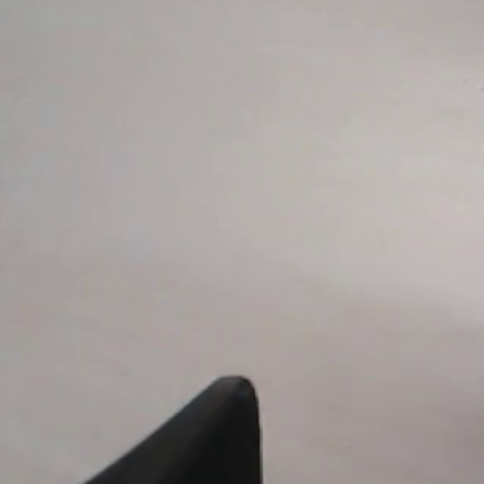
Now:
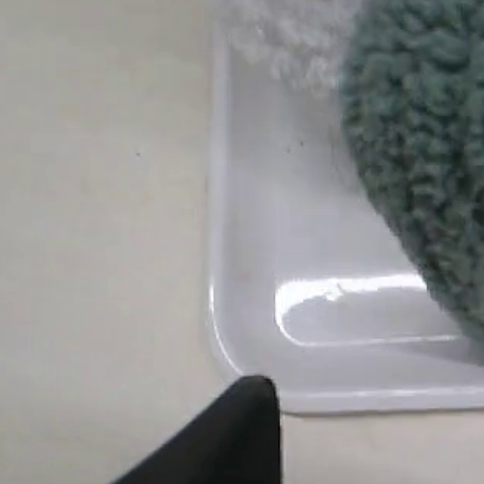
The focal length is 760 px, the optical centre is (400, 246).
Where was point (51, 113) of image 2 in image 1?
[418, 53]
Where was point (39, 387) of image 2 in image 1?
[444, 297]
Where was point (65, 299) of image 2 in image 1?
[455, 221]
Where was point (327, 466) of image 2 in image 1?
out of view
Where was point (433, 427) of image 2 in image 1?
out of view
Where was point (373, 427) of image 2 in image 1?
out of view
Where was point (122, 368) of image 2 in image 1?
out of view
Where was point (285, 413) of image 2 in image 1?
out of view
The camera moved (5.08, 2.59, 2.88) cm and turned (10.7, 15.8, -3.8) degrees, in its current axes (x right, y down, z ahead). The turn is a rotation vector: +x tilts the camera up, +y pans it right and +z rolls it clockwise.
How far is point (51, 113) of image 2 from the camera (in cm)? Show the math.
Same point in image 1: (418, 53)
Lens distortion: small
With the camera's turn undone = (418, 53) rotated by (-10.7, -15.8, 3.8) degrees = (215, 191)
Parallax in x = 215 − 51 = 164 px
Pixels from centre = 215 − 400 = -185 px
Depth = (focal length × move right − pixels from centre × move ahead) ÷ parallax = (760 × 5.08 − (-185) × 2.88) ÷ 164 = (3860.8 − (-532.8)) ÷ 164 = 4393.6 ÷ 164 = 26.8 cm
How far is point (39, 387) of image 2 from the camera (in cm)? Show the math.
Same point in image 1: (444, 297)
Lens distortion: small
With the camera's turn undone = (444, 297) rotated by (-10.7, -15.8, 3.8) degrees = (221, 443)
Parallax in x = 221 − 39 = 182 px
Pixels from centre = 221 − 400 = -179 px
Depth = (focal length × move right − pixels from centre × move ahead) ÷ parallax = (760 × 5.08 − (-179) × 2.88) ÷ 182 = (3860.8 − (-515.52)) ÷ 182 = 4376.32 ÷ 182 = 24.0 cm
